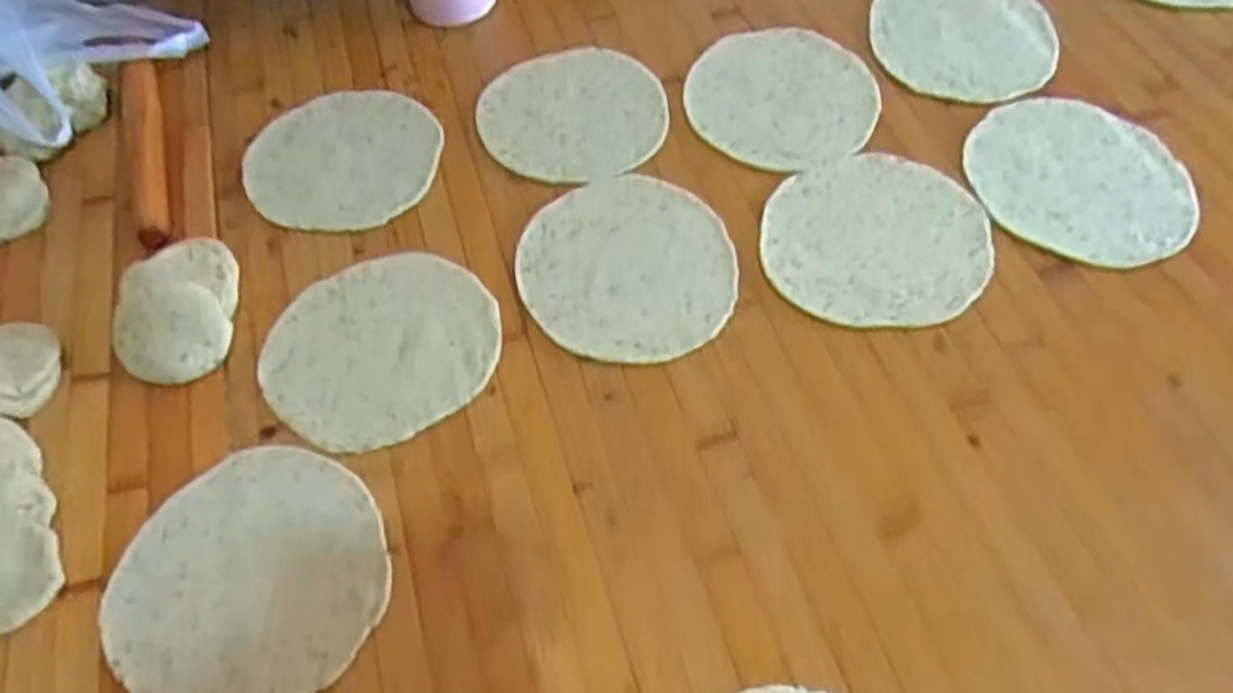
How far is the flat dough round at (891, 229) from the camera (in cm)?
53.7
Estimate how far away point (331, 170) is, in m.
0.61
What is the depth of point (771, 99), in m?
0.61
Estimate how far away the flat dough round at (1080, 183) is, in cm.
55.6
